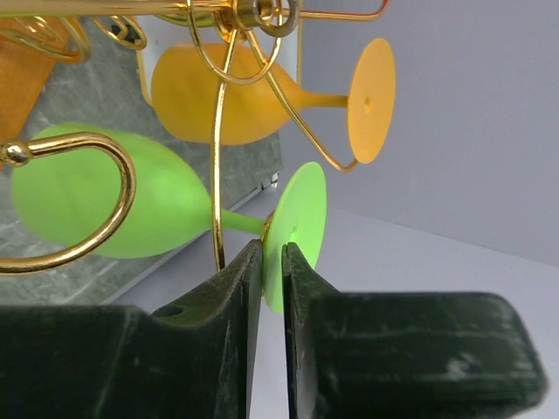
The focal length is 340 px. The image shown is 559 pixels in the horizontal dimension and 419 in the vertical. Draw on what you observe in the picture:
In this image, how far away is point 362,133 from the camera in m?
0.215

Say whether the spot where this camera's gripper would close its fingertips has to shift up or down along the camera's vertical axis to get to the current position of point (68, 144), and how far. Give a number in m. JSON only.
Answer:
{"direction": "up", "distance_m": 0.032}

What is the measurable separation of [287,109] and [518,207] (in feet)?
1.518

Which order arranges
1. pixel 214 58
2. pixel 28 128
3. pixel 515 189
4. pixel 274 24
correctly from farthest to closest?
pixel 515 189, pixel 28 128, pixel 214 58, pixel 274 24

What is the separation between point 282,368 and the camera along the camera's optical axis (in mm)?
411

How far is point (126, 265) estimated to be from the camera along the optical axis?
49.1 centimetres

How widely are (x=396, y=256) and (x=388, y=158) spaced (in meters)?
0.164

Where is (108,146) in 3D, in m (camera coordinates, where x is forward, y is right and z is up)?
(0.087, -0.045, 0.016)

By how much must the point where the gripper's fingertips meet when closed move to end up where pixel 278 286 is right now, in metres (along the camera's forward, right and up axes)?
(0.000, 0.000, -0.018)

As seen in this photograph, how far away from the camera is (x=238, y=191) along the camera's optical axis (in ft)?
2.139

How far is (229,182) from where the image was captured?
24.63 inches

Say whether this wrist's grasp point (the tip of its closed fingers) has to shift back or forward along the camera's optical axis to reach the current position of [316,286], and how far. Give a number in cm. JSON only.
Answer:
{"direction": "back", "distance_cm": 5.7}

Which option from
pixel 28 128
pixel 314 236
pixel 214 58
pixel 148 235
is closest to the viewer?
pixel 148 235

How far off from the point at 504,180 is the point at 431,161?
0.104 metres

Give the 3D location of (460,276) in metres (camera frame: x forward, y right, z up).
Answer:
(0.502, 0.257, -0.102)

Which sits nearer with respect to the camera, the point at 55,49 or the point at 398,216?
the point at 55,49

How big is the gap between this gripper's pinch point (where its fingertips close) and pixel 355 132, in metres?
0.092

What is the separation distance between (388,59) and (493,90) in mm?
321

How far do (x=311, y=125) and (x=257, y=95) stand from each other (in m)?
0.419

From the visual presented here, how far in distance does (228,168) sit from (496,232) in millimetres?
451

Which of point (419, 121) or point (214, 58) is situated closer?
point (214, 58)

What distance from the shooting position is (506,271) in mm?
500

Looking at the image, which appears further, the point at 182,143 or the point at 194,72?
the point at 182,143

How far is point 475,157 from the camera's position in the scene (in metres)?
0.501

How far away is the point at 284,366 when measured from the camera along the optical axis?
1.356ft

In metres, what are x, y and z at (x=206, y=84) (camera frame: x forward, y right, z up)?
(0.240, -0.056, 0.086)

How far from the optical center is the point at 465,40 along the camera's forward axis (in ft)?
1.452
